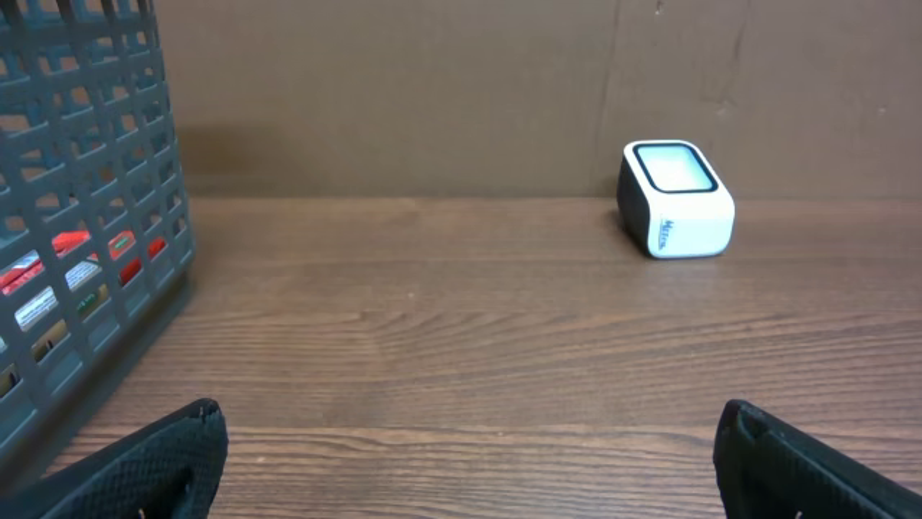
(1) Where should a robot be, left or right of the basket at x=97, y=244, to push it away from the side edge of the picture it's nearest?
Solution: left
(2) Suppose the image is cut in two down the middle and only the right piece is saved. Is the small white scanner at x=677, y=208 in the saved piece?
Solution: yes
